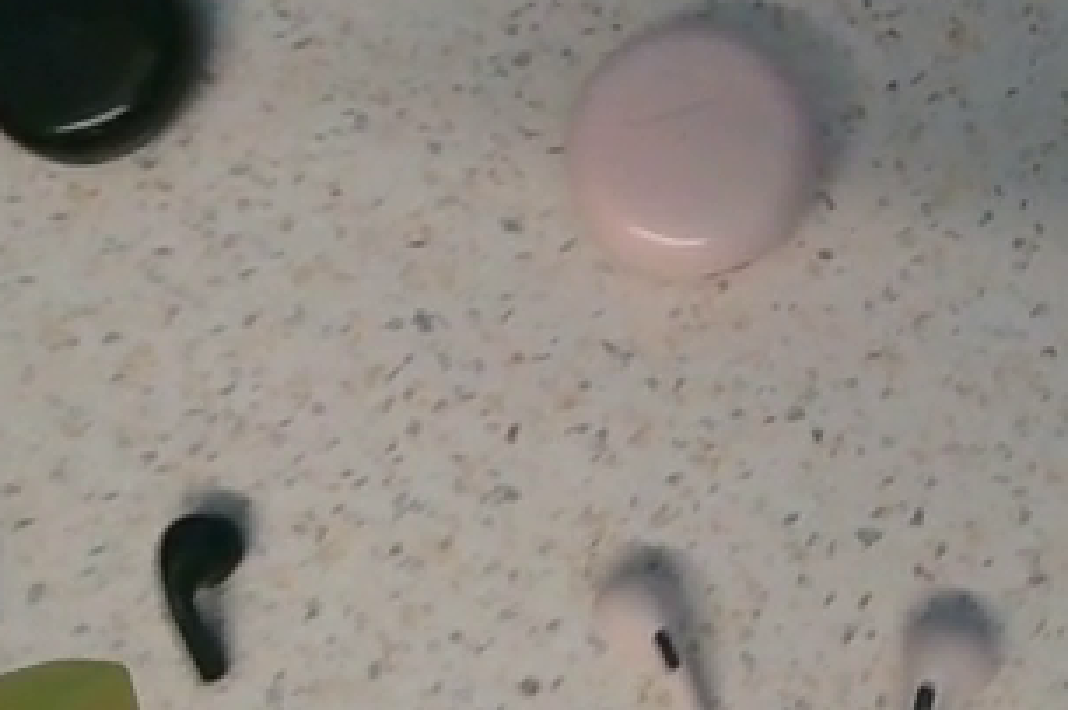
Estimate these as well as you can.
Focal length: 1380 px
[request] Would turning the camera to the right make the pink case at 695,145 drift toward the edge of the frame?
[reply] No
[request] If the pink case at 695,145 were knocked straight sideways toward the farther of the photo's left and right edges, which edge would it head for, left or right?
[reply] Left
